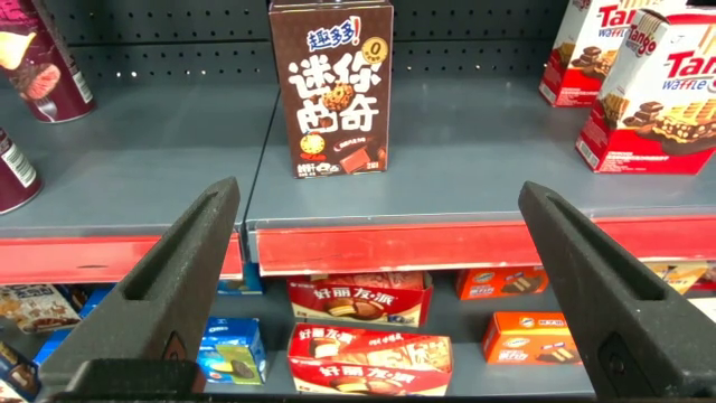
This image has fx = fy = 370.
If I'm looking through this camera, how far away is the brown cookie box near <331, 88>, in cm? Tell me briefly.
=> The distance between the lens and the brown cookie box near <331, 88> is 29 centimeters.
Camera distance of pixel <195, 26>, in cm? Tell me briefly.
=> Seen from the camera, pixel <195, 26> lies at a depth of 46 centimeters.
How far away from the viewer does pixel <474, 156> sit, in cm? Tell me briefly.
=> Looking through the camera, pixel <474, 156> is about 37 centimeters away.
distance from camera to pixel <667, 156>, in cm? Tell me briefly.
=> Looking through the camera, pixel <667, 156> is about 33 centimeters away.
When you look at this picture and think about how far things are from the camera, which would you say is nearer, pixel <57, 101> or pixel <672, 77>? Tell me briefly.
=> The nearer to the camera, of pixel <57, 101> and pixel <672, 77>, is pixel <672, 77>.
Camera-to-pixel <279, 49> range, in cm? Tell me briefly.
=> Pixel <279, 49> sits 27 centimeters from the camera.
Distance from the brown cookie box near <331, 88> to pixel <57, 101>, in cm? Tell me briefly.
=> The straight-line distance between pixel <57, 101> and the brown cookie box near <331, 88> is 36 centimeters.
